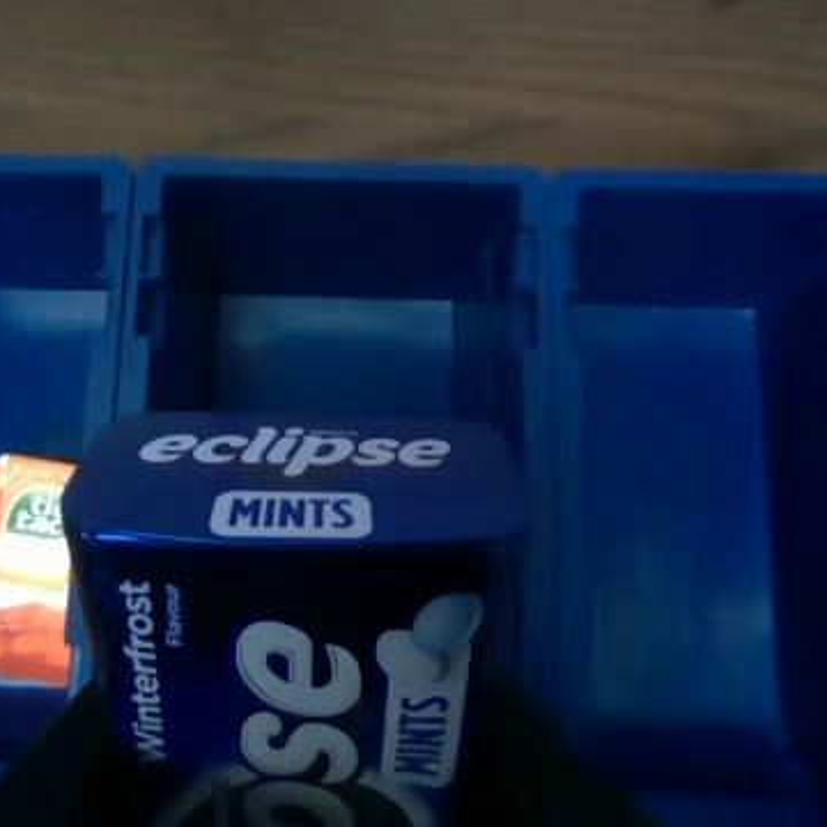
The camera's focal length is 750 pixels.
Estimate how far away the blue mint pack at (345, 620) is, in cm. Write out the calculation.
Real size ≈ 3.4 cm
Edges: (86, 620), (488, 620)
Size in pixels = 488 − 86 = 402 px
Depth = focal length × real size ÷ size in pixels = 750 × 3.4 ÷ 402 = 6.3 cm
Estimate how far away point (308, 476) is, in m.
0.065
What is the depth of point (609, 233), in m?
0.201
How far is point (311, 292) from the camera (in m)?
0.251
